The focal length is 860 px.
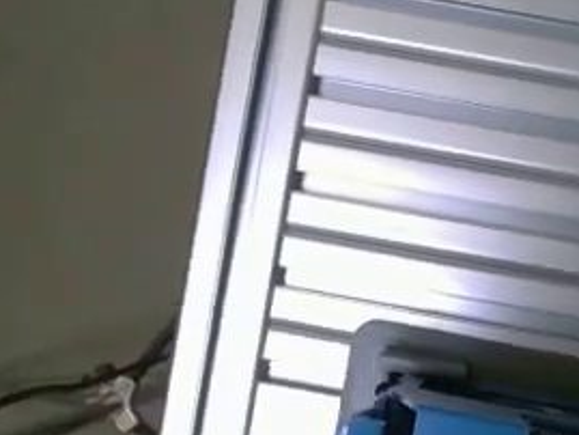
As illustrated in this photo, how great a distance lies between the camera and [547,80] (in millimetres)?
344

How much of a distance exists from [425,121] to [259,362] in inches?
4.75

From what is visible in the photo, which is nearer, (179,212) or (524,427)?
(524,427)

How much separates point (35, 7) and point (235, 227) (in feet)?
3.31

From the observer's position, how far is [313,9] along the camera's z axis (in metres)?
0.37

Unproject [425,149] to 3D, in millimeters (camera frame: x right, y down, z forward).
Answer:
(56, -28, 352)

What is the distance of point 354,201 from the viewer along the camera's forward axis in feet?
1.17

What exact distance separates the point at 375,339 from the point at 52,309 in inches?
37.78

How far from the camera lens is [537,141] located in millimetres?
343

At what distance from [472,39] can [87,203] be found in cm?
94.9

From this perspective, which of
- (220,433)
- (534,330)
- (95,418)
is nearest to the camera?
(534,330)

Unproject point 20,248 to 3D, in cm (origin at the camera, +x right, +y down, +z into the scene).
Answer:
(-36.1, 4.7, 124.7)

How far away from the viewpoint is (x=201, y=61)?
4.017ft

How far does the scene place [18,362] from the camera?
1232mm

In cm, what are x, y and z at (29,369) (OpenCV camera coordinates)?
(-35.2, 21.1, 122.8)

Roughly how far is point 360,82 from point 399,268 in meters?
0.08

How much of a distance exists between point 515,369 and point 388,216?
8.1 cm

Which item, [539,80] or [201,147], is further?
[201,147]

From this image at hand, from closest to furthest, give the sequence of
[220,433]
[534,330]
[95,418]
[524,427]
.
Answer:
1. [524,427]
2. [534,330]
3. [220,433]
4. [95,418]

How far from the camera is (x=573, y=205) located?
1.105 ft

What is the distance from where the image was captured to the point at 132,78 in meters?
1.24

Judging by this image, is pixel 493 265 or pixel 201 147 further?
pixel 201 147

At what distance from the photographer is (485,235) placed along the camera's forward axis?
13.51 inches
